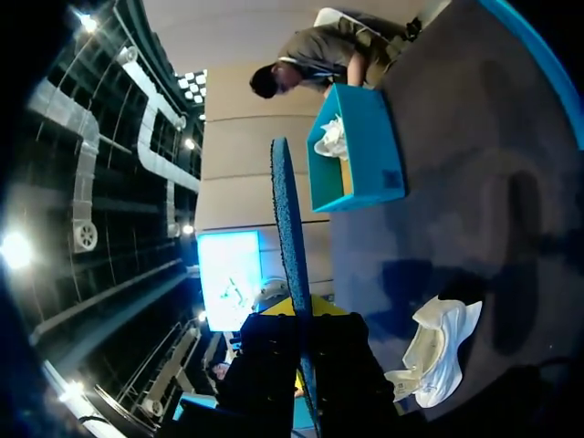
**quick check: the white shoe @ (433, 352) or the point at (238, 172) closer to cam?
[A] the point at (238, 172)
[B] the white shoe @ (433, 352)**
B

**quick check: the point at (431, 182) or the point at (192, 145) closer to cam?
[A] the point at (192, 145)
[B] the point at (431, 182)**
B

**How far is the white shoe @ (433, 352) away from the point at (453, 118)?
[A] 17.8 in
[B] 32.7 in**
A

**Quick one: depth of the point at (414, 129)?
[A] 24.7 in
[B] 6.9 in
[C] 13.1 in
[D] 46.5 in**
C

